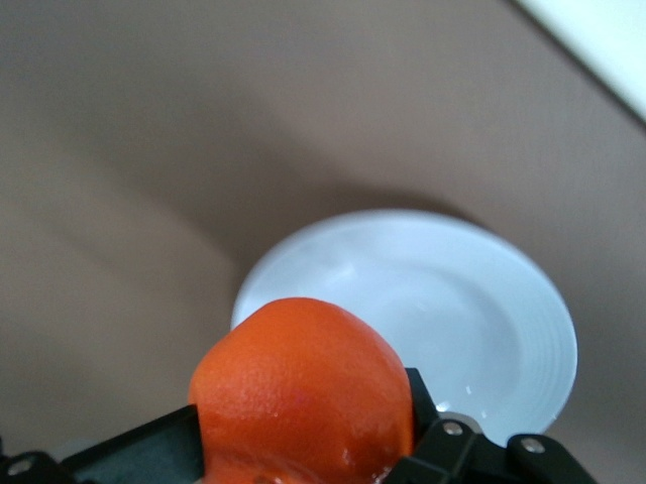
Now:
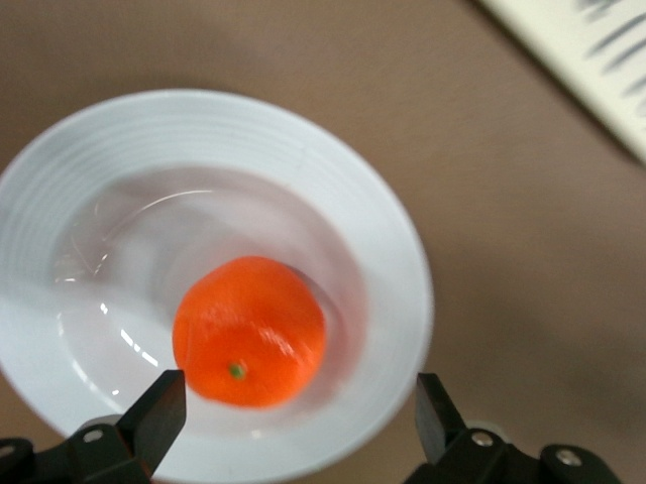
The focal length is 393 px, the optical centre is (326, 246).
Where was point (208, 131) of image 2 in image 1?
[413, 233]
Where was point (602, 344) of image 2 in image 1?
out of view
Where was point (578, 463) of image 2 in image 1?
on the gripper
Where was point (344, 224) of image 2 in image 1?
[510, 306]
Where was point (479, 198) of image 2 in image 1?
[629, 289]
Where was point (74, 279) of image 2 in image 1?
hidden
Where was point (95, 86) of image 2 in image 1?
[325, 187]
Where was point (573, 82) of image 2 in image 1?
out of view
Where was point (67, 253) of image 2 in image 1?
hidden
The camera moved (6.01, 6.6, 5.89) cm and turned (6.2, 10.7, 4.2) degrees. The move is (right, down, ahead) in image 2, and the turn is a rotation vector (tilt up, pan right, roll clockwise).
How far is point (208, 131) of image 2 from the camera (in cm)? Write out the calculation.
Match in image 1: (413, 233)
Lens distortion: small
Corrected for the turn = (413, 233) rotated by (-6.2, -10.7, -4.2) degrees = (339, 272)
Parallax in y = 272 − 131 = 141 px
Pixels from centre = 272 − 246 = 26 px
Depth = (focal length × move down − pixels from centre × move ahead) ÷ parallax = (393 × 6.6 − 26 × 5.89) ÷ 141 = (2593.8 − 153.14) ÷ 141 = 2440.66 ÷ 141 = 17.3 cm
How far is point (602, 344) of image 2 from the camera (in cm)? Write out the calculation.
Match in image 1: out of view, so can't triangulate
Estimated depth ≈ 23.5 cm
